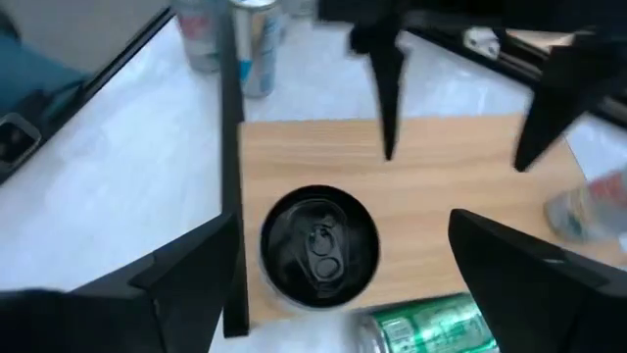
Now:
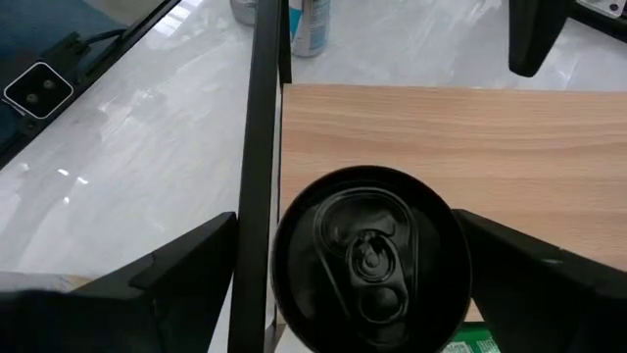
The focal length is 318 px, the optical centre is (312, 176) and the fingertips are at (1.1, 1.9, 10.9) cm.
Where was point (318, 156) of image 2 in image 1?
[276, 181]
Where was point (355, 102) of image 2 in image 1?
[302, 134]
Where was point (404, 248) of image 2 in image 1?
[339, 235]
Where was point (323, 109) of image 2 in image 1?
[277, 142]
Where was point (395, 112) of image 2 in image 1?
[335, 140]
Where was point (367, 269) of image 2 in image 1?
[317, 247]
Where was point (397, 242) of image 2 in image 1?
[335, 231]
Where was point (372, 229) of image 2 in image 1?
[320, 224]
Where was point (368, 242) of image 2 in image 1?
[318, 232]
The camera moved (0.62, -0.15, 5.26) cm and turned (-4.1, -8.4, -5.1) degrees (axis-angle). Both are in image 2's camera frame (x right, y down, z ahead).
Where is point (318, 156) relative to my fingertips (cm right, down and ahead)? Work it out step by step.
Same point in image 1: (276, 181)
Lens distortion: small
Corrected for the turn = (276, 181) rotated by (4.1, 8.4, 5.1) degrees = (323, 157)
Shift in x = 323 - 318 = 5 px, too small to triangulate
Depth ≈ 26.4 cm
Right of the camera = (x - centre x) * depth / focal length = (318 - 312) * 26.4 / 318 = 0.5 cm
Down from the camera = (y - centre y) * depth / focal length = (156 - 176) * 26.4 / 318 = -1.7 cm
From the fingertips = (right, down, depth) - fingertips = (0.5, -1.7, 26.4) - (1.1, 1.9, 10.9) = (-0.6, -3.6, 15.5) cm
Would the fingertips close on that exact spot? no
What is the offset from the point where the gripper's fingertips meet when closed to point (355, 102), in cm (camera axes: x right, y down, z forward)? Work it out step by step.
Same point in image 1: (302, 134)
Lens distortion: small, but the point shifts too little to triangulate reliably
Depth ≈ 28.1 cm
Right of the camera = (x - centre x) * depth / focal length = (355 - 312) * 28.1 / 318 = 3.8 cm
Down from the camera = (y - centre y) * depth / focal length = (102 - 176) * 28.1 / 318 = -6.5 cm
From the fingertips = (right, down, depth) - fingertips = (3.8, -6.5, 28.1) - (1.1, 1.9, 10.9) = (2.7, -8.4, 17.2) cm
Would the fingertips close on that exact spot? no
